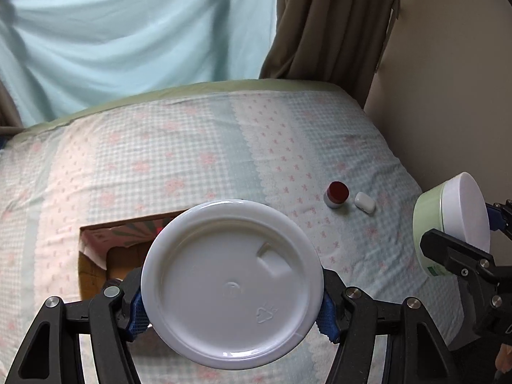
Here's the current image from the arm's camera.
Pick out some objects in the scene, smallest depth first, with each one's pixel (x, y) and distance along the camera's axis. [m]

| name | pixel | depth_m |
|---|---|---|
| cardboard box | [107, 251] | 0.406 |
| small bottle red cap | [337, 192] | 0.476 |

